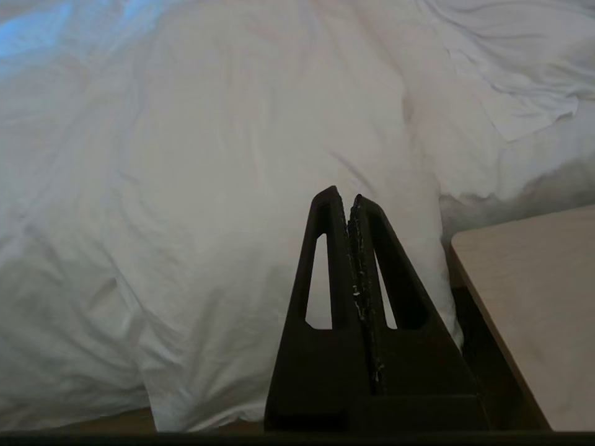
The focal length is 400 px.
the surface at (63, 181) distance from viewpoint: 560 millimeters
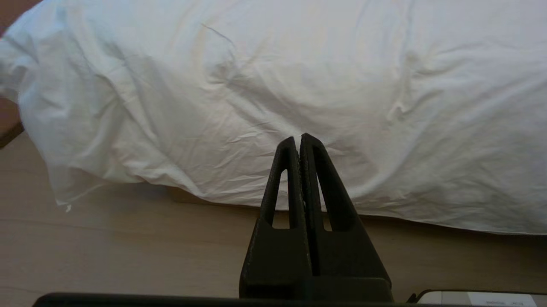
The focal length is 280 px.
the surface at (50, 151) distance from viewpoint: 623 millimeters
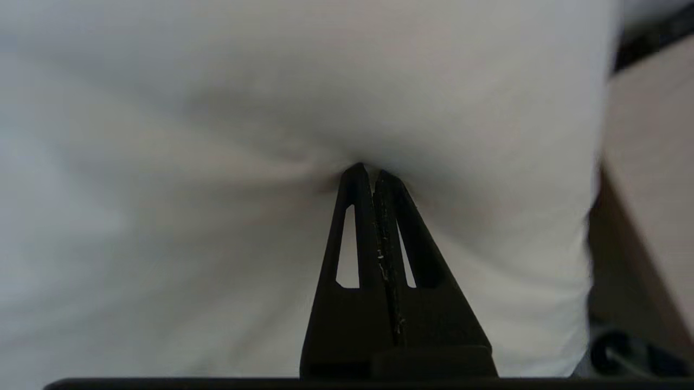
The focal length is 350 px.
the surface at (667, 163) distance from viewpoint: 193 millimeters
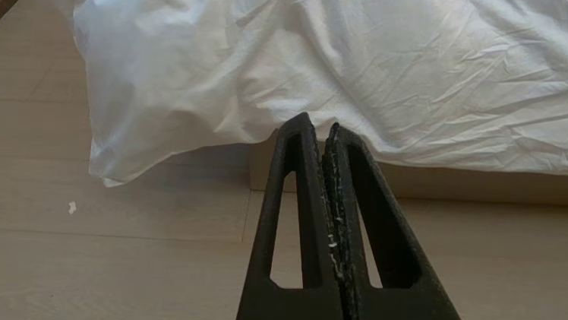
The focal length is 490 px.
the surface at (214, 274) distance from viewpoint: 886 millimeters
